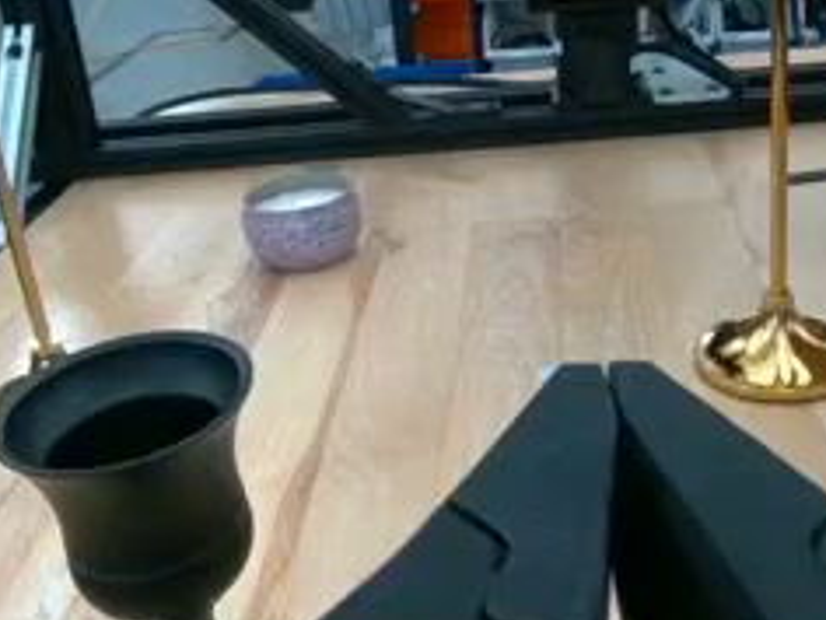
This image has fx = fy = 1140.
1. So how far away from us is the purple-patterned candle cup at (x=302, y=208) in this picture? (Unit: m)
~0.582 m
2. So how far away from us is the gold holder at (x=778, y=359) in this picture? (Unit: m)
~0.445 m
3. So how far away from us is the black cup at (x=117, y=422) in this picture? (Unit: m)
~0.146 m
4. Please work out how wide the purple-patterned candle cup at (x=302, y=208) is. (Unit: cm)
~5.8 cm
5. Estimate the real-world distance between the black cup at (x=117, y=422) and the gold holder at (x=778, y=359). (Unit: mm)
~341 mm
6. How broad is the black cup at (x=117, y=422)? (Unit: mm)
~25 mm
